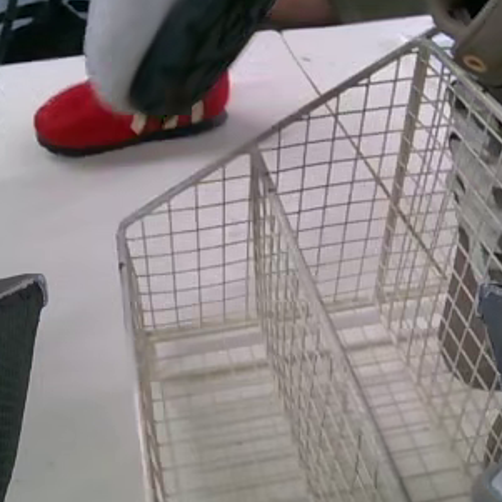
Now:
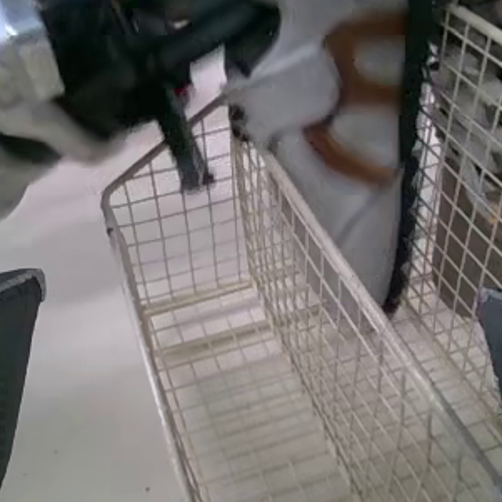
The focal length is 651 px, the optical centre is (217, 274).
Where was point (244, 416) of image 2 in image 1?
[229, 453]
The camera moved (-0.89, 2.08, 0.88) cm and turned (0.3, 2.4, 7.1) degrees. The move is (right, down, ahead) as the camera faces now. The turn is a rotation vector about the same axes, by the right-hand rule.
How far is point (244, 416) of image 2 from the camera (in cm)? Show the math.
Same point in image 1: (229, 453)
Lens distortion: small
With the camera's turn undone = (229, 453) rotated by (-0.3, -2.4, -7.1) degrees = (224, 455)
Disparity in y = 455 − 416 = 39 px
Pixels from centre = 455 − 274 = 181 px
Depth = (focal length × move down − pixels from centre × move ahead) ÷ disparity = (651 × 2.08 − 181 × 0.88) ÷ 39 = (1354.08 − 159.28) ÷ 39 = 1194.8 ÷ 39 = 30.6 cm
